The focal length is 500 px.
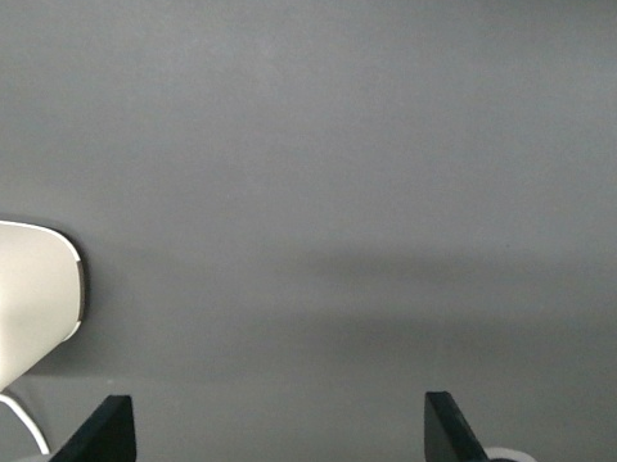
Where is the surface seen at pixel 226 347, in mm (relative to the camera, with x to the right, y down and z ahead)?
(-93, 133, 569)

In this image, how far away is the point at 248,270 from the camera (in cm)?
55.0

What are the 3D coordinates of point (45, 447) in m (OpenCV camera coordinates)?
(-0.315, 0.260, 0.592)

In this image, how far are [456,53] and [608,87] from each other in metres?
0.16

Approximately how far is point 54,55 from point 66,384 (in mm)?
367

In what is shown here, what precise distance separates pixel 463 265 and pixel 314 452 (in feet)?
0.94

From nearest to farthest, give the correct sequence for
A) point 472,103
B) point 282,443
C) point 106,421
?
point 106,421 < point 472,103 < point 282,443

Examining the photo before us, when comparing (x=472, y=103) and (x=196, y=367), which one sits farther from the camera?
(x=196, y=367)

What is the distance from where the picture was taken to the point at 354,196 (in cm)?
53.2

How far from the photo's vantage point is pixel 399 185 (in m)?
0.53

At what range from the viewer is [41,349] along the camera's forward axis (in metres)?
0.48

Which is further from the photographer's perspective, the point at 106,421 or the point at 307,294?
the point at 307,294

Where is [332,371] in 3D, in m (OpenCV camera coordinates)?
(0.028, 0.163, 0.574)

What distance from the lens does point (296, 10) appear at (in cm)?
49.5

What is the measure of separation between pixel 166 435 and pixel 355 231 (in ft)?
1.10

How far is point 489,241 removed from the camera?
0.54 metres

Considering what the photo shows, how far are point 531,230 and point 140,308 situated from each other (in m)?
0.44

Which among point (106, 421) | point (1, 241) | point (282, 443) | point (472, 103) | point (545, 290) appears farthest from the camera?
point (282, 443)

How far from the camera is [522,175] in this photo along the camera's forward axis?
525mm

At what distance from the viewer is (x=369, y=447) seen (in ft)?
1.95

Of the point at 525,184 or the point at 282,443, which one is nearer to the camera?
the point at 525,184

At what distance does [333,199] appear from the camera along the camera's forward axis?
1.749 feet

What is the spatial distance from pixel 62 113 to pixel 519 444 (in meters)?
0.64
